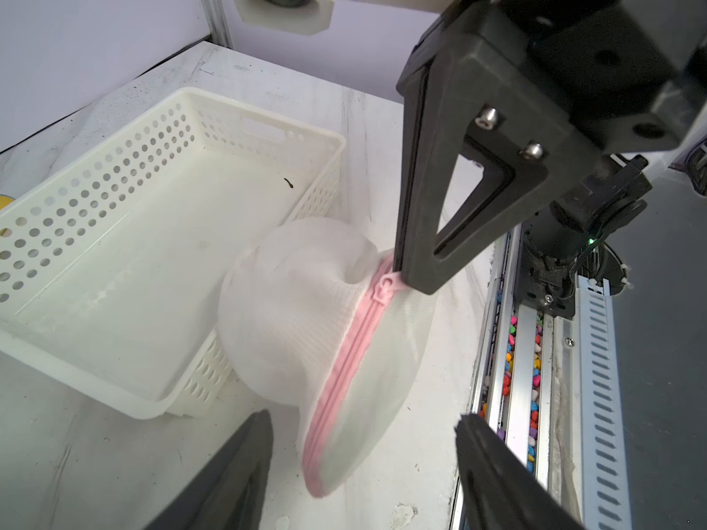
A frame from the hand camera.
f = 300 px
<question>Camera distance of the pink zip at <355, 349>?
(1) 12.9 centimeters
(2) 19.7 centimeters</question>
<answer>1</answer>
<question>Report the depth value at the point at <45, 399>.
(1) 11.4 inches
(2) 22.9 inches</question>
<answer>1</answer>
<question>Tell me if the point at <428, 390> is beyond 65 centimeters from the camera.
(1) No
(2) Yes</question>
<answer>1</answer>
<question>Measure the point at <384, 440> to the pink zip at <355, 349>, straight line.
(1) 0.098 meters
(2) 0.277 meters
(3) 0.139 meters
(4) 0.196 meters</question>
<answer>4</answer>
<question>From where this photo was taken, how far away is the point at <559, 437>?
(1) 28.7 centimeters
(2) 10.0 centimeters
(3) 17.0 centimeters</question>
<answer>1</answer>
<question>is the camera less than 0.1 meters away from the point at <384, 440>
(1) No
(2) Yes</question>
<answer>1</answer>
